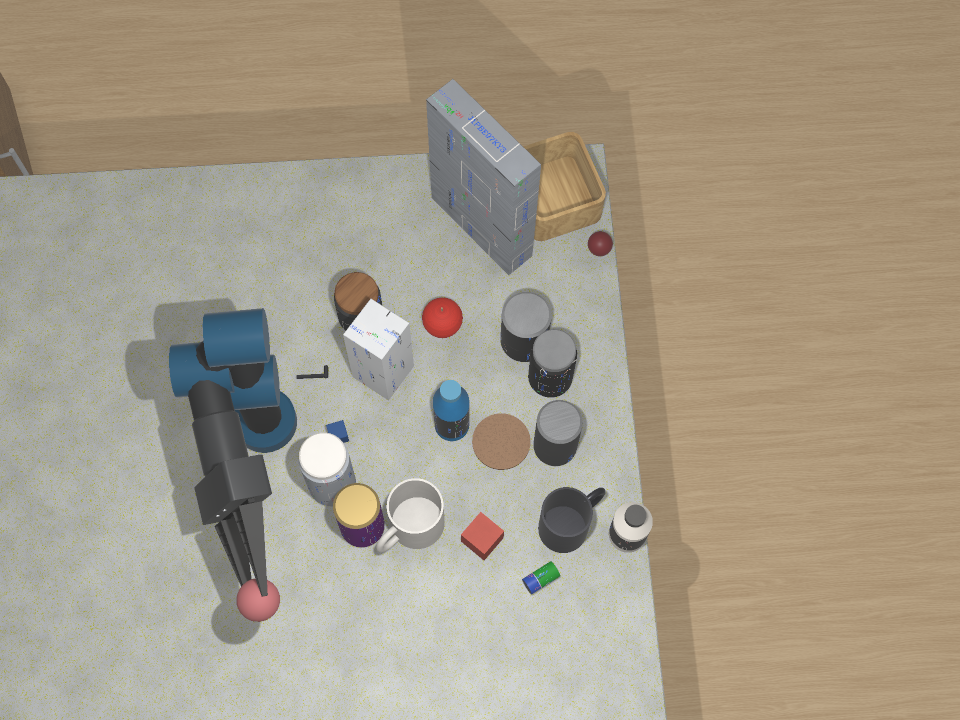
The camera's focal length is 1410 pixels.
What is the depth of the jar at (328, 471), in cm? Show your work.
Actual size ≈ 9.0 cm
Opposite edges: (314, 435), (337, 492)
Apparent size = √((337 − 314)² + (492 − 435)²) = 61 px
Depth = focal length × actual size ÷ apparent size = 1410 × 9.0 ÷ 61 = 208.0 cm
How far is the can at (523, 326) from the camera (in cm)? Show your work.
Actual size ≈ 7.1 cm
Opposite edges: (501, 325), (549, 328)
Apparent size = √((549 − 501)² + (328 − 325)²) = 48 px
Depth = focal length × actual size ÷ apparent size = 1410 × 7.1 ÷ 48 = 208.6 cm
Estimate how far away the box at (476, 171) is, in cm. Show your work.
Actual size ≈ 22.8 cm
Opposite edges: (427, 122), (534, 229)
Apparent size = √((534 − 427)² + (229 − 122)²) = 151 px
Depth = focal length × actual size ÷ apparent size = 1410 × 22.8 ÷ 151 = 212.9 cm
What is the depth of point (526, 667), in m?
2.018
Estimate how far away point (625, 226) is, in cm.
327.7
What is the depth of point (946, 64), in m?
3.435
